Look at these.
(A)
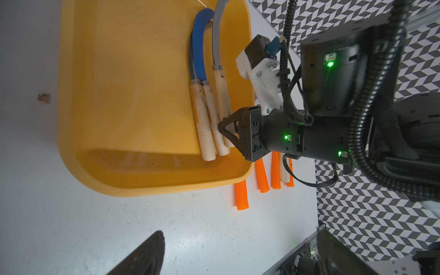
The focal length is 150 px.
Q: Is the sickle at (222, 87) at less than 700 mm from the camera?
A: Yes.
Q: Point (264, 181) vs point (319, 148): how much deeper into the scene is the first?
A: About 233 mm.
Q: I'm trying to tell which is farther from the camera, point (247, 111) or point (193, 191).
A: Point (193, 191).
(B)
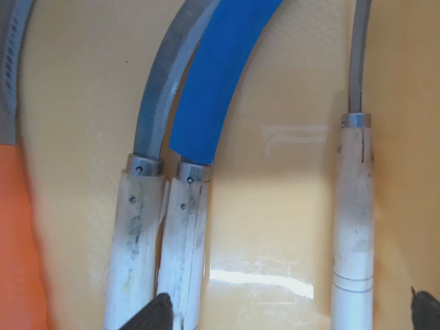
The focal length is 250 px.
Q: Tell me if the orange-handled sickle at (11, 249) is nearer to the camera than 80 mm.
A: No.
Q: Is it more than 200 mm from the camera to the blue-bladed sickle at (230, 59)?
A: No.
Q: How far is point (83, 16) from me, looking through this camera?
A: About 140 mm.
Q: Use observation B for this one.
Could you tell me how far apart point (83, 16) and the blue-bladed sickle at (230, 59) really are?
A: About 77 mm.
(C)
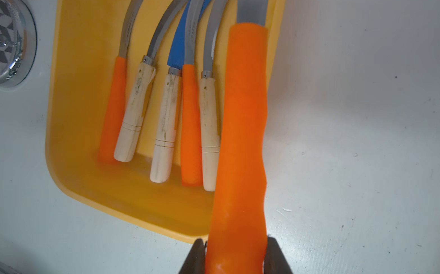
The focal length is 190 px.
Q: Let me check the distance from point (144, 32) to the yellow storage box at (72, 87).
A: About 111 mm.
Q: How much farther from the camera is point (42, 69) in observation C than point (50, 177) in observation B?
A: 151 mm.
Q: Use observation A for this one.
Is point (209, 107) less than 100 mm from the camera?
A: No.
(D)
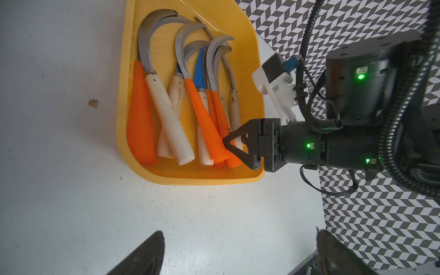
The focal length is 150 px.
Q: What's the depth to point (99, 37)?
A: About 211 mm.
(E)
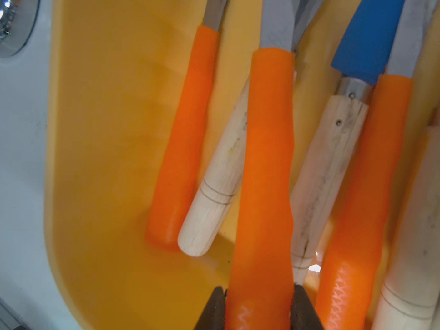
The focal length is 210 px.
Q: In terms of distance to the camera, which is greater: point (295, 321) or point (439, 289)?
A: Point (439, 289).
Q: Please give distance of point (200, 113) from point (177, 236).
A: About 82 mm.
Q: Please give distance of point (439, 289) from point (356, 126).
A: About 85 mm.
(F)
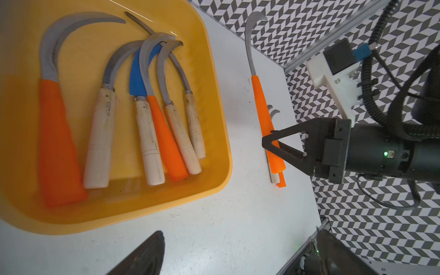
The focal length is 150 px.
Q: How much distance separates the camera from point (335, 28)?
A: About 632 mm.
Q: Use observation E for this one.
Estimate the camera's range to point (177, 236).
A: About 152 mm.
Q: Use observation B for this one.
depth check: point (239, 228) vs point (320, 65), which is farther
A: Point (239, 228).
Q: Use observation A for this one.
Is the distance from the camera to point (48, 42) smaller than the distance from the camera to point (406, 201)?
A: Yes.
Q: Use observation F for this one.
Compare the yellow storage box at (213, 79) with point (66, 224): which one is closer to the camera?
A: Point (66, 224).
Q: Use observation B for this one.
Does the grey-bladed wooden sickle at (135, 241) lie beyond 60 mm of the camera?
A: Yes.
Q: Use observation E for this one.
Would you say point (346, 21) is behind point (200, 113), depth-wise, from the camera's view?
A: No.
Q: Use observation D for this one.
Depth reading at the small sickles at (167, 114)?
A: About 215 mm.
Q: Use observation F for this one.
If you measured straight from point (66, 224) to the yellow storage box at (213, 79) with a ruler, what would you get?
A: About 271 mm.
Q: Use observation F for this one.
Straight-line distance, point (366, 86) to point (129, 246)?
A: About 355 mm.
